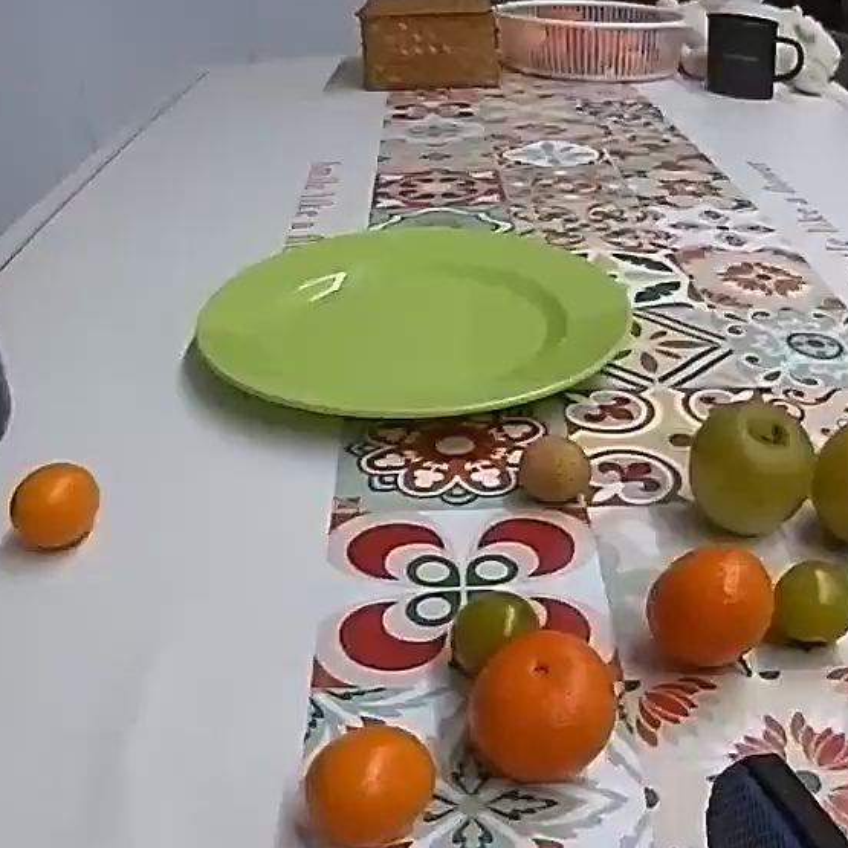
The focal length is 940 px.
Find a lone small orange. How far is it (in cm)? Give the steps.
Position in the image: (54, 504)
Edge pixels: (55, 462), (55, 555)
Apparent span = 555 − 462 = 93 px
True span ≈ 3.6 cm
Distance = focal length × true span / apparent span = 940 × 3.6 / 93 = 36.4 cm
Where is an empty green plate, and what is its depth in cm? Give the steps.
Position in the image: (414, 318)
Edge pixels: (193, 338), (629, 306)
Apparent span = √((629 − 193)² + (338 − 306)²) = 437 px
True span ≈ 22.0 cm
Distance = focal length × true span / apparent span = 940 × 22.0 / 437 = 47.3 cm
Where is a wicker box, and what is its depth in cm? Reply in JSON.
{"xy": [427, 37], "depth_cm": 97.5}
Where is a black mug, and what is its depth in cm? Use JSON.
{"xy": [749, 54], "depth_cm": 91.1}
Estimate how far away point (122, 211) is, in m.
0.721
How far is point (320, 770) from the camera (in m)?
0.236
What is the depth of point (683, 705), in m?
0.269
